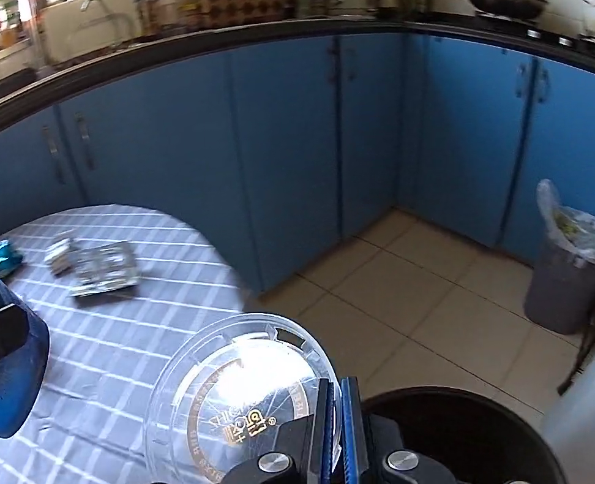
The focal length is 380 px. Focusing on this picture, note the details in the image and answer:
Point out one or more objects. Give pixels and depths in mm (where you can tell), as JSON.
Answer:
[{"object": "black trash bin", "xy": [459, 429], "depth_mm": 278}, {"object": "clear plastic lid", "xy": [226, 392]}, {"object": "bowl", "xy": [3, 367]}, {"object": "bag", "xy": [589, 241], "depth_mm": 789}]

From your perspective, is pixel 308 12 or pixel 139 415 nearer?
pixel 139 415

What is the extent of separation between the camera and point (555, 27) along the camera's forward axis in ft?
3.264

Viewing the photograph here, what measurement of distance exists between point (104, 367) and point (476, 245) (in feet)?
4.427

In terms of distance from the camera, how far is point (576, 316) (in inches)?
34.22

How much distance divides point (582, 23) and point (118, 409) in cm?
155.5

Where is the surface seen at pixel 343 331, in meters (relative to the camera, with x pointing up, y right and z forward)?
(-0.250, 0.128, 1.023)

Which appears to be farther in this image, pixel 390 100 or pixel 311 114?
pixel 390 100

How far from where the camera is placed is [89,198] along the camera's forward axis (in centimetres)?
63.9

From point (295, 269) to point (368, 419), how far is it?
3.620 ft

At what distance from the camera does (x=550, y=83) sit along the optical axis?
84.4 cm

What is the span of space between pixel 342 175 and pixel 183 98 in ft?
2.005

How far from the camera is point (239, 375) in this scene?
0.153 metres

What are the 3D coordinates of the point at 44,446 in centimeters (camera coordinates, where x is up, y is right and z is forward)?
(-12.9, -17.9, 18.6)

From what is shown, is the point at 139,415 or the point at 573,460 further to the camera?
the point at 573,460

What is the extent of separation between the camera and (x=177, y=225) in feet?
1.279

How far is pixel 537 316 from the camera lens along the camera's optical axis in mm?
966

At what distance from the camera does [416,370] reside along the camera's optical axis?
89.5 cm
